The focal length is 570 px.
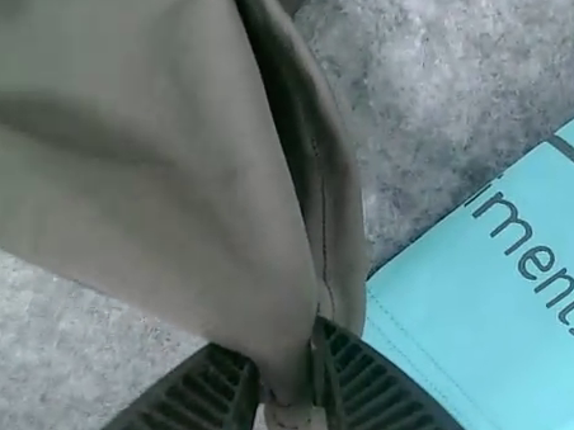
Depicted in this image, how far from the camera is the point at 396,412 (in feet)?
0.319

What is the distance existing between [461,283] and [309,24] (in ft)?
0.365

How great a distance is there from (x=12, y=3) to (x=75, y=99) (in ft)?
0.123

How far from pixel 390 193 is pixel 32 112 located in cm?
13.2

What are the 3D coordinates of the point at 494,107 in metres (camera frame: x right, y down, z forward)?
(0.084, -0.044, 0.228)

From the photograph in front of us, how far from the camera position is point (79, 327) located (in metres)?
0.235

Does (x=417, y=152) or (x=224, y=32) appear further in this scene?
(x=417, y=152)

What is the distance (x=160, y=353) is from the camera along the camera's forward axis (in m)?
0.239

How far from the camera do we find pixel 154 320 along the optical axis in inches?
9.32

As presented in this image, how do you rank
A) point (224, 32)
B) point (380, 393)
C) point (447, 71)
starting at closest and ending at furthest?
point (380, 393), point (224, 32), point (447, 71)

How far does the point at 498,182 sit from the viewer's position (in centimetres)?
19.1

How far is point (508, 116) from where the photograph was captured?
229mm

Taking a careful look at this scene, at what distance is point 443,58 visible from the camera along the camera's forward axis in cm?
22.3

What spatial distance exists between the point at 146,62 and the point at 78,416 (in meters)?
0.148

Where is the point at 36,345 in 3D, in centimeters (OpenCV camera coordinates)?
(-9.9, 5.2, 23.5)

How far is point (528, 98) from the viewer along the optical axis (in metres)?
0.228

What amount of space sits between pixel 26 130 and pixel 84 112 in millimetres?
21

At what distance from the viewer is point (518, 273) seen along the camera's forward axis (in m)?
0.194

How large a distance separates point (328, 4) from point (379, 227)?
0.291ft

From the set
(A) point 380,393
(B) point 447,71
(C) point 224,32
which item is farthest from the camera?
(B) point 447,71

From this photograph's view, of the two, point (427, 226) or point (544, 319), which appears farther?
point (427, 226)

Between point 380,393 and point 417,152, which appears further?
point 417,152

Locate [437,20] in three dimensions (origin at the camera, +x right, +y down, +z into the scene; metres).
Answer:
(0.058, -0.075, 0.220)
